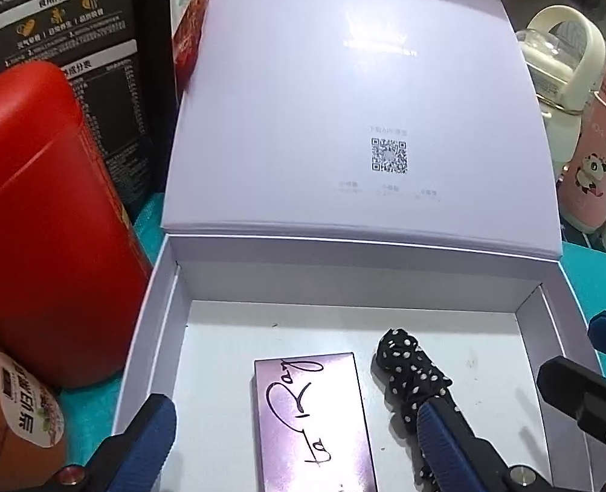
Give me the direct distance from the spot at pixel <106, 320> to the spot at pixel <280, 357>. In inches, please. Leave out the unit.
3.7
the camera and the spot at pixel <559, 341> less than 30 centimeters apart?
yes
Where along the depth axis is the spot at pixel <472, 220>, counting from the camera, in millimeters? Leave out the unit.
182
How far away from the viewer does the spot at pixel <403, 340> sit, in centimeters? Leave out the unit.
18.2
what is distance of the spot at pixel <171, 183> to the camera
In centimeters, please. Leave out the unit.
17.9
